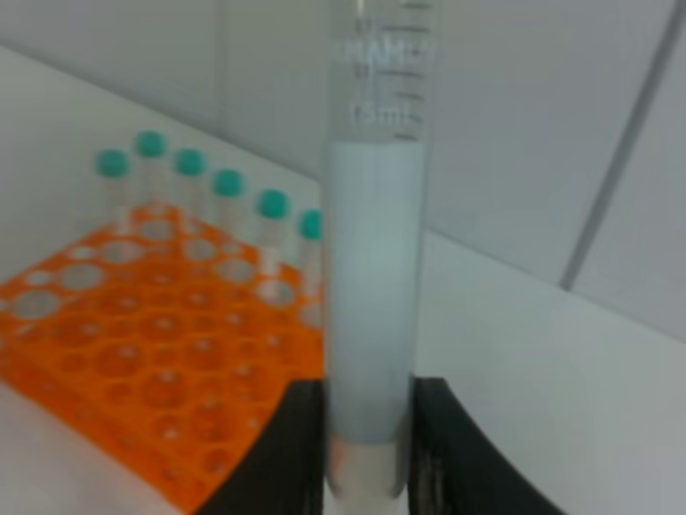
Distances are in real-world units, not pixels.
What distance is there between pixel x=632, y=400 and pixel x=580, y=78? Answer in a sentence. -> Going straight from pixel x=632, y=400 to pixel x=580, y=78 covers 229mm.
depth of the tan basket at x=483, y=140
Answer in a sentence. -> I can't spot any tan basket.
what is distance of pixel x=473, y=48 to the camera
Answer in a sentence. -> The distance from the camera to pixel x=473, y=48 comes out to 454mm.
